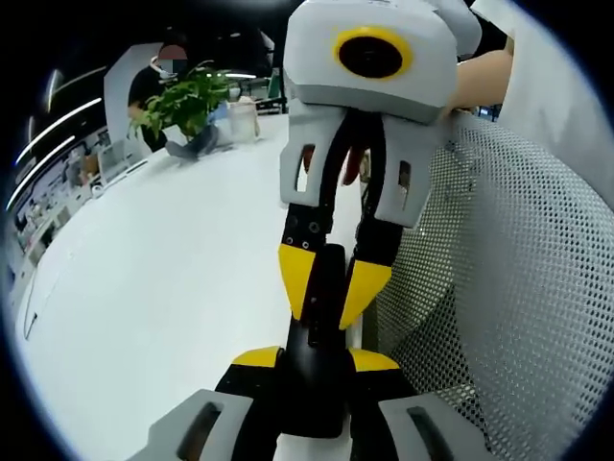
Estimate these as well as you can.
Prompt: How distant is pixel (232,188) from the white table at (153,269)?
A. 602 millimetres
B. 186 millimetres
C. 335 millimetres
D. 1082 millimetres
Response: B. 186 millimetres

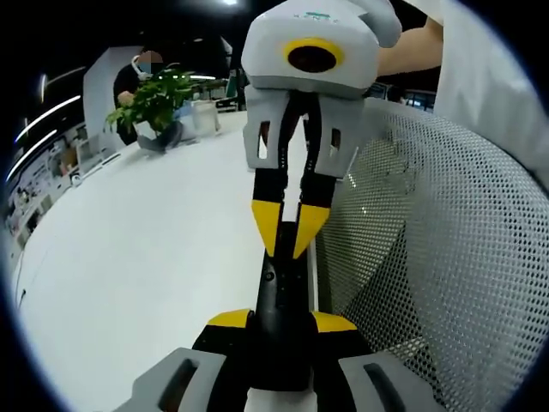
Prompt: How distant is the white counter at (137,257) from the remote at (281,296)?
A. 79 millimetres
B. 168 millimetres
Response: B. 168 millimetres

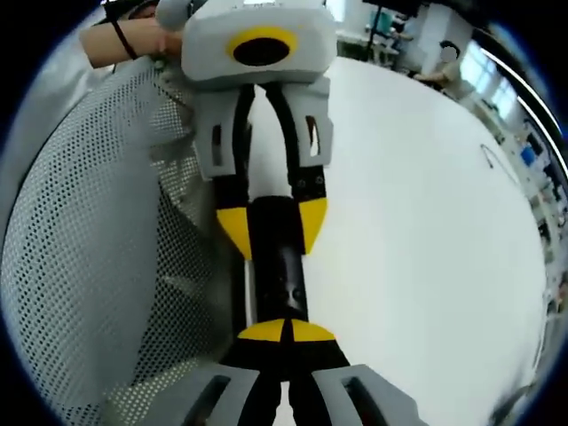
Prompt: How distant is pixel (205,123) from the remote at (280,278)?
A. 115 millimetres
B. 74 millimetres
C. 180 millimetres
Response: A. 115 millimetres

